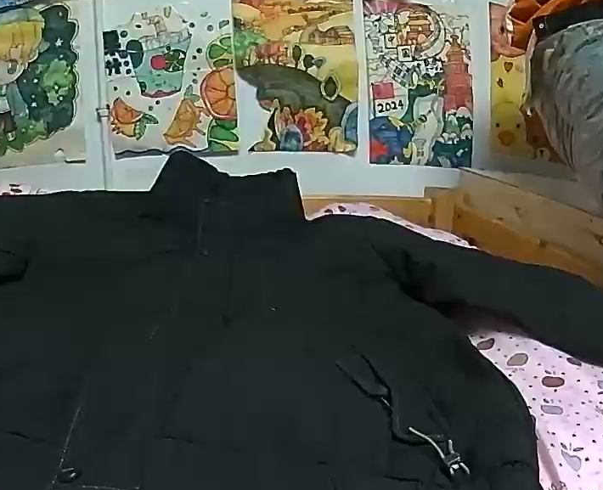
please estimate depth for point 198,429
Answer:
Approx. 11.0in
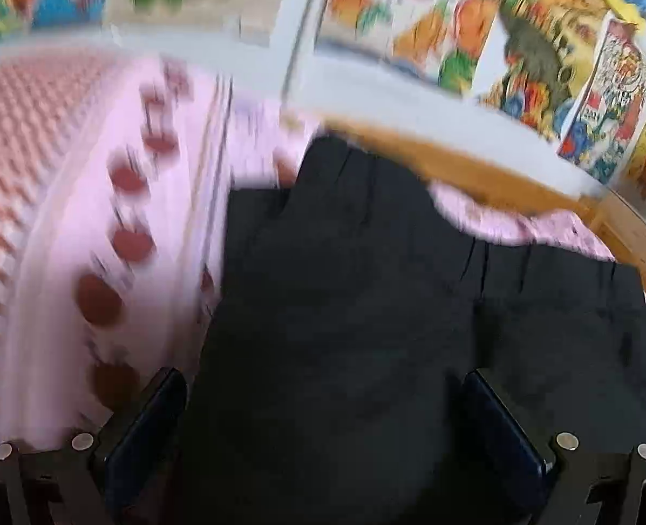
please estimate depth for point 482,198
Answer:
Approx. 20.5in
